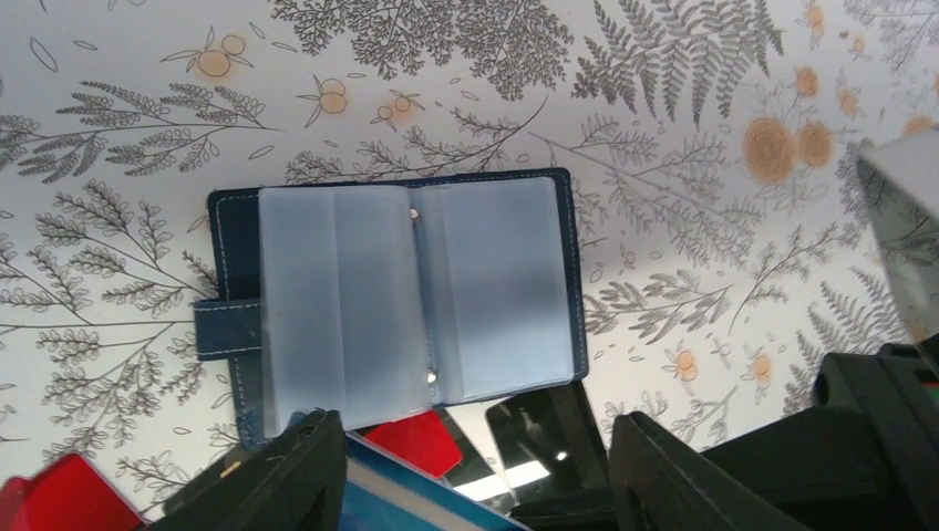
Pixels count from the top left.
1. Self-check: in my camera frame, up or down to aim at the red card at pixel (415, 437)?
down
2. How far ahead of the fingertips, in the direction they point, is the card holder at pixel (422, 268)? Measure in inches. Leave out the unit.
4.6
3. Distance the end effector must still advance to draw even with the red card at pixel (415, 437)? Measure in inches. Leave out the unit.
3.5
4. How far must the arm move sideways so the gripper is aligned with the card holder at pixel (422, 268)? Measure in inches.
left by 1.0
